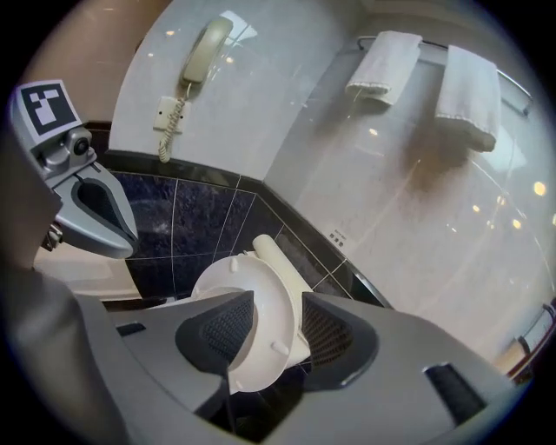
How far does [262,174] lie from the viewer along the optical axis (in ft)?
1.813

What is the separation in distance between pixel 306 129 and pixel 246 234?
54.4 cm

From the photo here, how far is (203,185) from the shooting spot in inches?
17.11

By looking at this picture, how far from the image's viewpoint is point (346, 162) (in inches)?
12.76

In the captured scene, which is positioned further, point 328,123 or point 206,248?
point 206,248

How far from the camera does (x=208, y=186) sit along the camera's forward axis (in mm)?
450

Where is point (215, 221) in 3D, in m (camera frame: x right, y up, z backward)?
(-0.293, 0.032, -0.569)

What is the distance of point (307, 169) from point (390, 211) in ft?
0.914

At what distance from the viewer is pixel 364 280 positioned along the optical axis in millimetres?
289

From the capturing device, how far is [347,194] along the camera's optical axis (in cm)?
32.8

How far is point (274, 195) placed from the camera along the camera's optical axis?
518 mm

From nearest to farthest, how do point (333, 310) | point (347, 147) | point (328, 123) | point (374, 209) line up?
point (333, 310)
point (374, 209)
point (347, 147)
point (328, 123)

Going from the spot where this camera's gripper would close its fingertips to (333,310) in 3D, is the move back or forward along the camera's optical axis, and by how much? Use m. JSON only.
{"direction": "back", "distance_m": 0.036}

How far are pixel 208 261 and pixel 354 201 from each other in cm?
78.6

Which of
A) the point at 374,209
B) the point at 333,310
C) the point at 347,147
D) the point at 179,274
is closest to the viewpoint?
the point at 333,310

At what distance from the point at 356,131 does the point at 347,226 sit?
277 mm

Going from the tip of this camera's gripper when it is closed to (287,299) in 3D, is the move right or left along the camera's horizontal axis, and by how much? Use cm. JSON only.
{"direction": "right", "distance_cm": 2.4}

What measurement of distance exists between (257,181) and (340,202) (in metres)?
0.370

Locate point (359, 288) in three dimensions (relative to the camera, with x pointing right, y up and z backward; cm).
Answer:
(21.2, -15.7, -29.6)

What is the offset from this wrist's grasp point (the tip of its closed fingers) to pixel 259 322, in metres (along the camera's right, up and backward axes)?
(-0.031, -0.129, -0.116)

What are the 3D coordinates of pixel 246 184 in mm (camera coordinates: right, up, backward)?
(-139, 187, -538)

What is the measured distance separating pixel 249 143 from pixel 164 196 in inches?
14.17

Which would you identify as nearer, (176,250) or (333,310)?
(333,310)

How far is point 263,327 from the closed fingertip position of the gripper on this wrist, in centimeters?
18.1

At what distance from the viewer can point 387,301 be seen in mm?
244

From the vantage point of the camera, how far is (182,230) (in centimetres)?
49.3

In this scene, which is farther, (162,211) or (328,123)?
(162,211)
